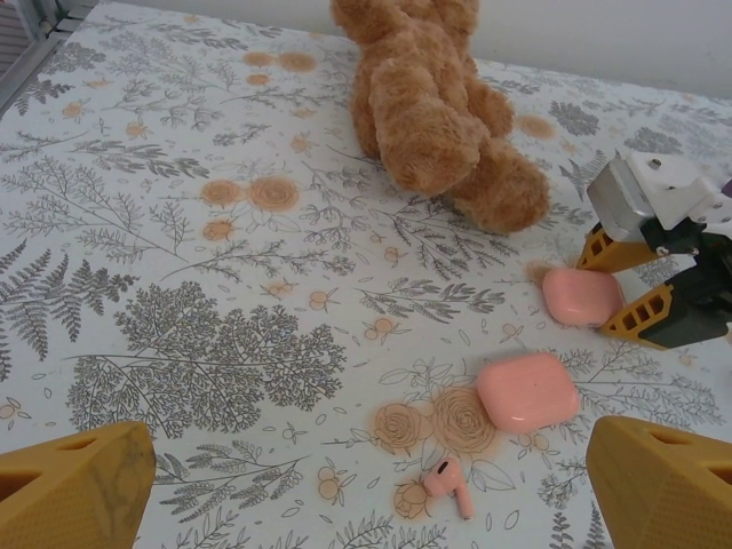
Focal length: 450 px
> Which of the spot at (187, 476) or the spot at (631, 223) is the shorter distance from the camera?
the spot at (187, 476)
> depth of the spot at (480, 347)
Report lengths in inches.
12 inches
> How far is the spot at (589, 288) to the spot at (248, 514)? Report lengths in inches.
10 inches
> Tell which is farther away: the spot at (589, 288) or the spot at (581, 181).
the spot at (581, 181)
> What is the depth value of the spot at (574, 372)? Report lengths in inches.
12 inches
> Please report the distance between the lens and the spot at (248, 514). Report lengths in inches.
9 inches
